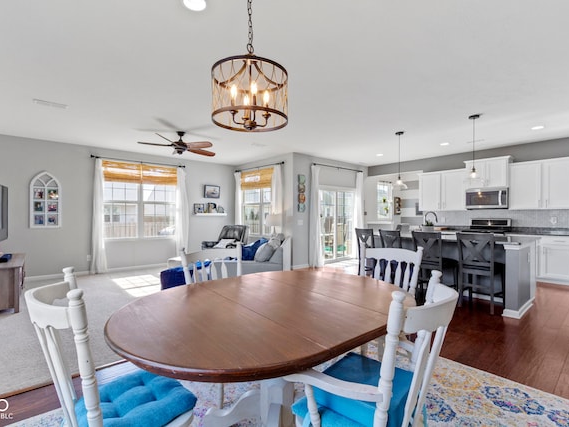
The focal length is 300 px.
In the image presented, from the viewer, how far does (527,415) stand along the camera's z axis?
1.85 meters

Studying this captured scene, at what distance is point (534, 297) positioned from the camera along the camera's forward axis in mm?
4148

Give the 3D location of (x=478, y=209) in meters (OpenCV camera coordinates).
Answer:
(4.06, -0.08, 6.27)

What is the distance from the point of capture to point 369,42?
239 cm

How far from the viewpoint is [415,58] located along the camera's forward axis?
263cm

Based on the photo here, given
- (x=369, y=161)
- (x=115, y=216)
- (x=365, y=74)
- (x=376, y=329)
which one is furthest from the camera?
(x=369, y=161)

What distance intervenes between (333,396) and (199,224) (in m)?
6.83

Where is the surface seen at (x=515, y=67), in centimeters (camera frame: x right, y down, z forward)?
(213, -135, 276)

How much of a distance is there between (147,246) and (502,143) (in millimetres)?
7645

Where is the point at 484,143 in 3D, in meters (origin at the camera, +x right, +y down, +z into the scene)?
(3.83, -1.34, 5.73)

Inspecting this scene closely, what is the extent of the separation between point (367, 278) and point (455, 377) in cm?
104

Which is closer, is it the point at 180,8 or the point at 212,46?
the point at 180,8

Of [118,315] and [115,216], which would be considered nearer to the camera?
[118,315]

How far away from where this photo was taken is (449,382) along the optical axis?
222cm

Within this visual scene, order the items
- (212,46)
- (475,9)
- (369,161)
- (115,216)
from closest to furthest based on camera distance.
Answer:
1. (475,9)
2. (212,46)
3. (115,216)
4. (369,161)

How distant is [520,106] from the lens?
148 inches

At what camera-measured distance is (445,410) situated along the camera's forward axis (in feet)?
6.28

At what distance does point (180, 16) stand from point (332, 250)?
21.0 ft

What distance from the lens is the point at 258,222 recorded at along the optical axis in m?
7.70

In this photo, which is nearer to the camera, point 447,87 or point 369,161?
point 447,87

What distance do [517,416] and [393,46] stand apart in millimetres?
2738

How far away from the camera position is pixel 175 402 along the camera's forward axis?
1.18 metres

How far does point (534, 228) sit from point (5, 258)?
8.68 metres
